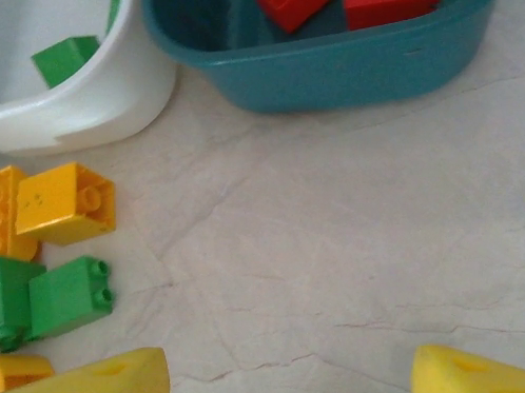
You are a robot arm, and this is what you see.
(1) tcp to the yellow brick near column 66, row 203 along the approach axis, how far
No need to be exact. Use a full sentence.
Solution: In the gripper's forward direction, the gap from the tips to the yellow brick near column 66, row 203 measures 12 centimeters.
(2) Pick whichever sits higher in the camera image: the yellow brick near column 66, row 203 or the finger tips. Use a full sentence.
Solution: The yellow brick near column 66, row 203 is higher in the camera image.
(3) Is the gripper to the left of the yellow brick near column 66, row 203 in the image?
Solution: no
